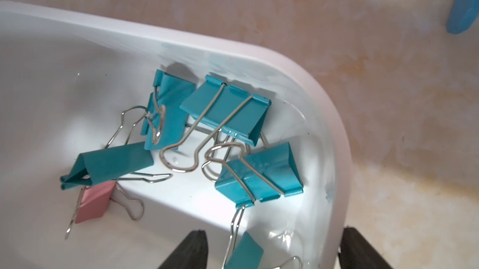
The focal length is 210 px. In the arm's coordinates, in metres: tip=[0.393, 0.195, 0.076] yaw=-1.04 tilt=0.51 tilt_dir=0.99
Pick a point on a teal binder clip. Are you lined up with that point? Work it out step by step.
Teal binder clip: at (262, 176)
Going straight down, the gripper lands at: (290, 198)
Gap right in the image ≈ -0.016 m
Gap up in the image ≈ 0.019 m
Image right, in the arm's axes = (cos(yaw), sin(yaw)) = (cos(-1.04), sin(-1.04)) = (0.506, -0.862)
Image up, in the arm's axes = (-sin(yaw), cos(yaw)) = (0.862, 0.506)
Move = gap right * image right + gap up * image up = -0.016 * (0.506, -0.862) + 0.019 * (0.862, 0.506) = (0.008, 0.023) m
Target = tip + move = (0.393, 0.195) + (0.008, 0.023) = (0.401, 0.218) m
Length of the move = sqrt(0.008^2 + 0.023^2) = 0.024 m
Lined up (within 0.02 m)? 0.024 >= 0.02, so no
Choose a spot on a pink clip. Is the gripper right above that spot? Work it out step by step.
Pink clip: at (97, 195)
Going straight down, the gripper lands at: (290, 198)
Gap right in the image ≈ -0.170 m
Gap up in the image ≈ -0.009 m
Image right, in the arm's axes = (cos(yaw), sin(yaw)) = (cos(-1.04), sin(-1.04)) = (0.506, -0.862)
Image up, in the arm's axes = (-sin(yaw), cos(yaw)) = (0.862, 0.506)
Move = gap right * image right + gap up * image up = -0.170 * (0.506, -0.862) + (-0.009) * (0.862, 0.506) = (-0.094, 0.142) m
Target = tip + move = (0.393, 0.195) + (-0.094, 0.142) = (0.299, 0.337) m
Length of the move = sqrt((-0.094)^2 + 0.142^2) = 0.170 m
Lined up (within 0.02 m)? 0.170 >= 0.02, so no
